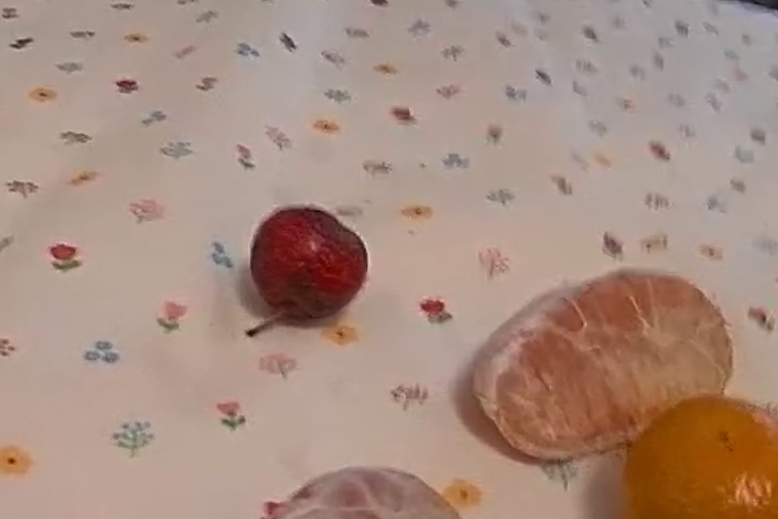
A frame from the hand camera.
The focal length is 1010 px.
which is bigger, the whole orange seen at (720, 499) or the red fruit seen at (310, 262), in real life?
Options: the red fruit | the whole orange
the whole orange
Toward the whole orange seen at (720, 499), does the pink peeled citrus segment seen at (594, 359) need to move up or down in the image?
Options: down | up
down
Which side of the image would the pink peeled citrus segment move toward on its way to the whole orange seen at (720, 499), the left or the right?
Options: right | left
right
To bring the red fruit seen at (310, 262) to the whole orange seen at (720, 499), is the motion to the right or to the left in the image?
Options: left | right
right
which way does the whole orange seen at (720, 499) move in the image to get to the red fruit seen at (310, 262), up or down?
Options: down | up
up
